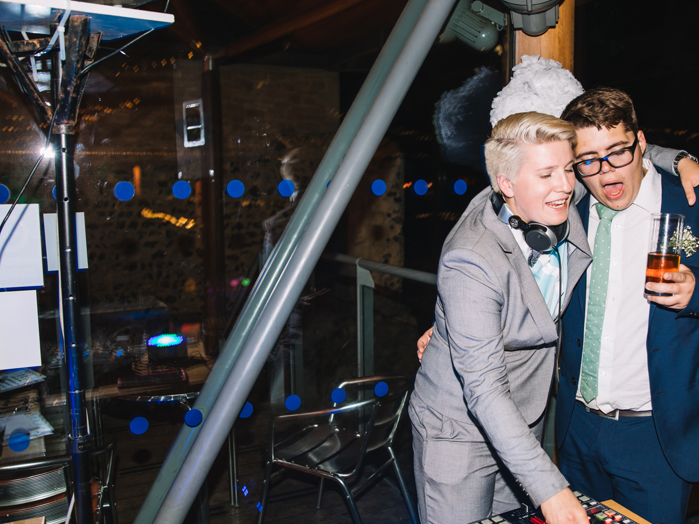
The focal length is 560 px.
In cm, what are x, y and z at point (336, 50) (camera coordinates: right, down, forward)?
(-8, -142, 384)

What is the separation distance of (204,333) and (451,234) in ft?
7.65

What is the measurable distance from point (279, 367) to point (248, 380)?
183 cm

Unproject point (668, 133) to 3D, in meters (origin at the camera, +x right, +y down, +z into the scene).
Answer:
(2.38, -0.96, 4.02)

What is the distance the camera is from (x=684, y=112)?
154 inches

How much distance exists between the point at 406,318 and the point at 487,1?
2.71 meters

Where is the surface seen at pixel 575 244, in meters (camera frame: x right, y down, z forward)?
(0.64, -0.05, 1.55)

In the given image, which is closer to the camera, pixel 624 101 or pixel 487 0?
pixel 624 101

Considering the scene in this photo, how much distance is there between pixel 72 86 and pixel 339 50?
8.61 feet

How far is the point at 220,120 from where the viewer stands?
3.43m

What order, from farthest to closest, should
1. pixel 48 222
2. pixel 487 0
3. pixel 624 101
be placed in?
pixel 487 0
pixel 48 222
pixel 624 101

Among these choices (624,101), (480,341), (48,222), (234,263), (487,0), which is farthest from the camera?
(234,263)

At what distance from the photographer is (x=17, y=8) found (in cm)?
138

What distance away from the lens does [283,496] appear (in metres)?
3.49

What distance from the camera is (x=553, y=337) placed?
144 centimetres

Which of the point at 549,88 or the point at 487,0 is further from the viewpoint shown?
the point at 487,0

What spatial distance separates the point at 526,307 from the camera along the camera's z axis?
141 cm

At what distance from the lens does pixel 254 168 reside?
3529 millimetres

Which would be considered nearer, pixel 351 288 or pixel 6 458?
pixel 6 458

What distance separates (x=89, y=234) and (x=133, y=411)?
105 centimetres

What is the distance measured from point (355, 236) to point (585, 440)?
118 inches

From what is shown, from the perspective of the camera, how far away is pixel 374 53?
382 centimetres

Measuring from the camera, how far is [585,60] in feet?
10.2
